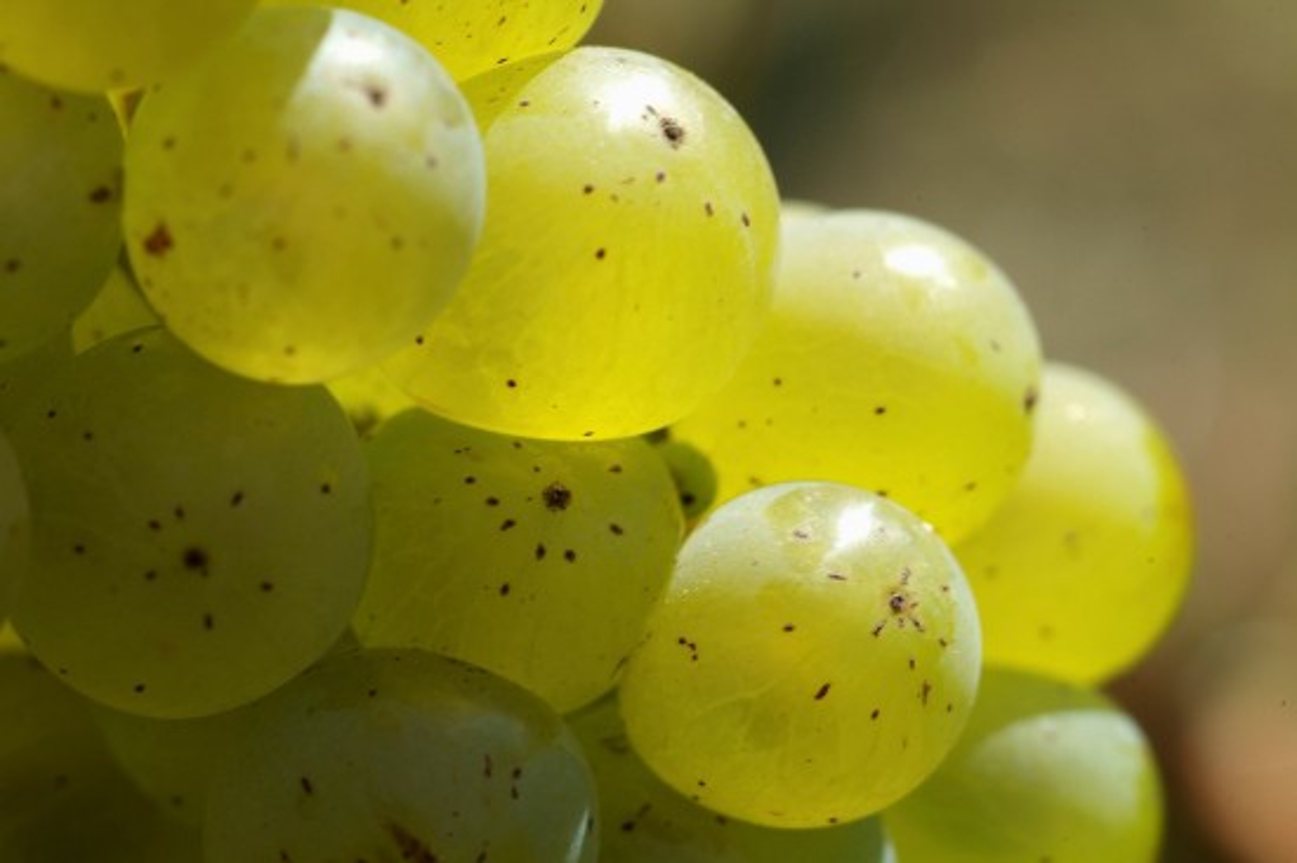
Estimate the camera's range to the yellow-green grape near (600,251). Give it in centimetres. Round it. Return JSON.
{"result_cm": 11}
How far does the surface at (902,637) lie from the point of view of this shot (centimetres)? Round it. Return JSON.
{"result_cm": 11}
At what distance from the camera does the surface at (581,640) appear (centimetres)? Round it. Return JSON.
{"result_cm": 11}
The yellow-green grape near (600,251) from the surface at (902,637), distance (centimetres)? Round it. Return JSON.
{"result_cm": 2}
